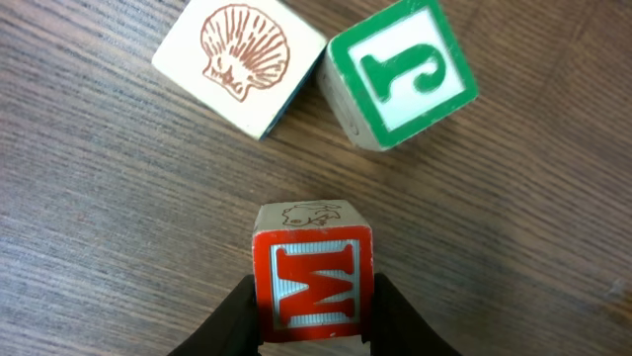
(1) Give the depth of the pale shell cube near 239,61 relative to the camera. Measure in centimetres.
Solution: 7.4cm
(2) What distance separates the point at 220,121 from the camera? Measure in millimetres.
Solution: 104mm
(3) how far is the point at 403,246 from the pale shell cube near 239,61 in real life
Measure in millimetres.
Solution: 83mm
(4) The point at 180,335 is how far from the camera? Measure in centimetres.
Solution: 11.1cm
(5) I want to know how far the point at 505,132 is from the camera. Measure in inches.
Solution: 4.5in
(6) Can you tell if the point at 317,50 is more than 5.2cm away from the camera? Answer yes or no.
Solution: Yes
